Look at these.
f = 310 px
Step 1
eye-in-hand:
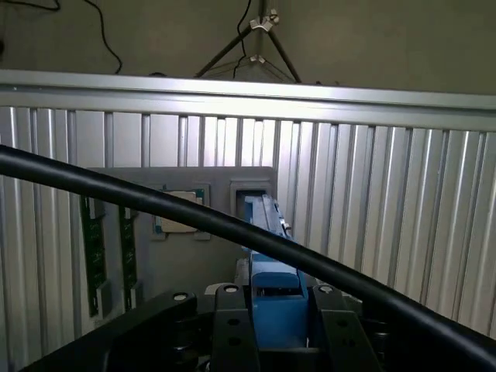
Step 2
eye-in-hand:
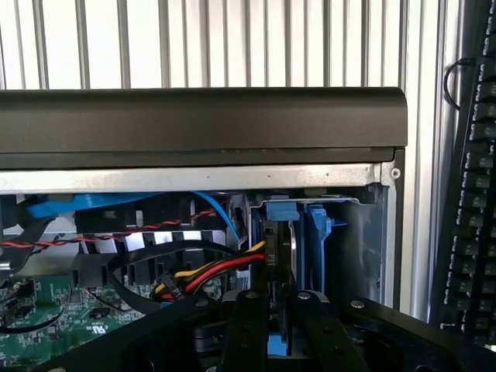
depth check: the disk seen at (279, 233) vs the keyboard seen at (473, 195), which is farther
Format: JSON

{"result": "keyboard"}

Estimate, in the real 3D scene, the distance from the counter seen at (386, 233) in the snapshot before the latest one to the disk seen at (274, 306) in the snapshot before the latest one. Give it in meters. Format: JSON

{"result_m": 0.273}

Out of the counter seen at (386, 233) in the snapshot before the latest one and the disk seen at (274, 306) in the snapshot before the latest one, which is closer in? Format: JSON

{"result": "disk"}

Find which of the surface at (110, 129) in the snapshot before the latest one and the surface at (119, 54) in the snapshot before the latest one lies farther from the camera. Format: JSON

{"result": "surface at (119, 54) in the snapshot before the latest one"}

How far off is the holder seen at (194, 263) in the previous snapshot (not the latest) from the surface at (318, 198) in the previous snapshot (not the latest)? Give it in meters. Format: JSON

{"result_m": 0.154}

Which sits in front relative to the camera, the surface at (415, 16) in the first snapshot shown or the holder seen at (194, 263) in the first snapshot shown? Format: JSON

{"result": "holder seen at (194, 263) in the first snapshot shown"}

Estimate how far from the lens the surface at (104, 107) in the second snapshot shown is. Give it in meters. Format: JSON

{"result_m": 0.139}

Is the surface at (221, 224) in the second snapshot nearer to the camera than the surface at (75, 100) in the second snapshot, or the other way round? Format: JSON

{"result": "surface at (75, 100) in the second snapshot"}

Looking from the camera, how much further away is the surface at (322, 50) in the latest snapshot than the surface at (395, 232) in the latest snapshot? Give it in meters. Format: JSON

{"result_m": 0.161}

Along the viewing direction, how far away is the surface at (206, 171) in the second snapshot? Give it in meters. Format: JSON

{"result_m": 0.144}

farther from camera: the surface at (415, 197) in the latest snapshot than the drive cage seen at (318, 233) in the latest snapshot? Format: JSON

{"result": true}

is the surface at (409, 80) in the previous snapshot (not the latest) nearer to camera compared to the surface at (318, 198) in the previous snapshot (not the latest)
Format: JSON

{"result": false}

